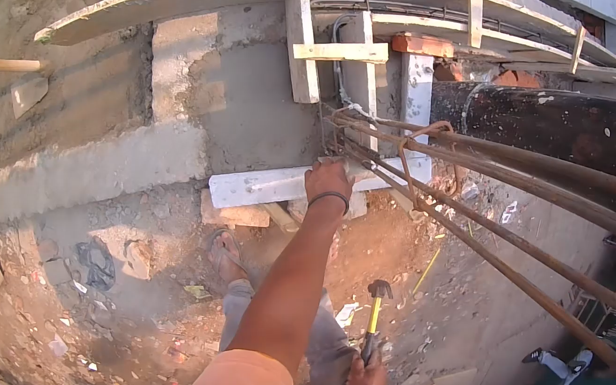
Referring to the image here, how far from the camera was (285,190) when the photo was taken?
2.327ft

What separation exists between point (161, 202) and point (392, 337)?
47.57 inches

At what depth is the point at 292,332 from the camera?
0.29 meters

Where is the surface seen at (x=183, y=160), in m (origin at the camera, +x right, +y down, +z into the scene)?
(-0.324, -0.081, 0.690)

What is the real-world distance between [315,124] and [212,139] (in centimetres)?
26.3

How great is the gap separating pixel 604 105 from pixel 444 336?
1596 mm

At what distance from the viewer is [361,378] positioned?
0.46 meters

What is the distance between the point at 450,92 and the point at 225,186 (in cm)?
61.2

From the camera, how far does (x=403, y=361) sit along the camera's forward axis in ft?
4.52

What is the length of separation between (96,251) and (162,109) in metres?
0.65

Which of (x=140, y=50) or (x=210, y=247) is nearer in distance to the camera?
(x=140, y=50)

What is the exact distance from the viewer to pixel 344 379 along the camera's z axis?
50.5 cm

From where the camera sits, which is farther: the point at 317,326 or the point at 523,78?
the point at 523,78

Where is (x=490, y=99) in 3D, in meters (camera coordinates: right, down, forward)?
(0.386, -0.201, 0.501)

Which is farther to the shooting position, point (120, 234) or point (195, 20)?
point (120, 234)

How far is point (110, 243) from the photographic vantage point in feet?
2.82

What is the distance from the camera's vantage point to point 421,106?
687mm

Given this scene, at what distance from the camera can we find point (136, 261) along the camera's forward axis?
835 mm

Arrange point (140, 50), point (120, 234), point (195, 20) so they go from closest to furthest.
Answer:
point (195, 20)
point (140, 50)
point (120, 234)

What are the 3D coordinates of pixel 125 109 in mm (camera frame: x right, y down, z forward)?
(-566, -242, 722)

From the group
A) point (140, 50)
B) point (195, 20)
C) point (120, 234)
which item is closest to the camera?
point (195, 20)

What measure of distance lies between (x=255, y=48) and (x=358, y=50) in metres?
0.28

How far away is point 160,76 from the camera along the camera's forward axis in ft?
1.97
